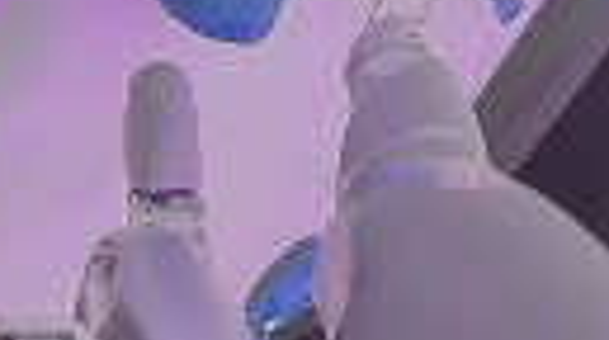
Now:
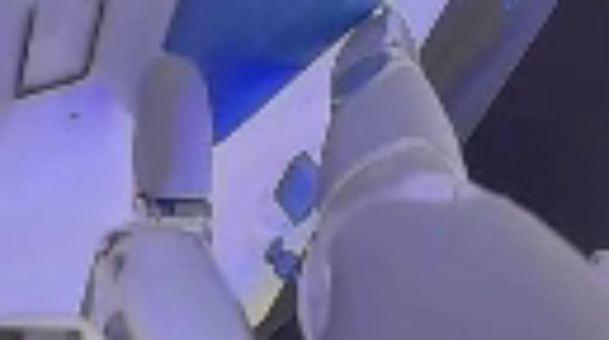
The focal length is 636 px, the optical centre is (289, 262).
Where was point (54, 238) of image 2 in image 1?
[259, 116]
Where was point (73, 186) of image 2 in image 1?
[284, 73]
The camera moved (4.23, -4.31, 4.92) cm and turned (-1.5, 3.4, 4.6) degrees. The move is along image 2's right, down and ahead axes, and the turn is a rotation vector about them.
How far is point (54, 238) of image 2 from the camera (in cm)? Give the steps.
In image 1: (259, 116)
Lens distortion: too large to triangulate
Depth ≈ 18.6 cm
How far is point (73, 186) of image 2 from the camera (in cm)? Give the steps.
In image 1: (284, 73)
Lens distortion: too large to triangulate
Depth ≈ 17.8 cm
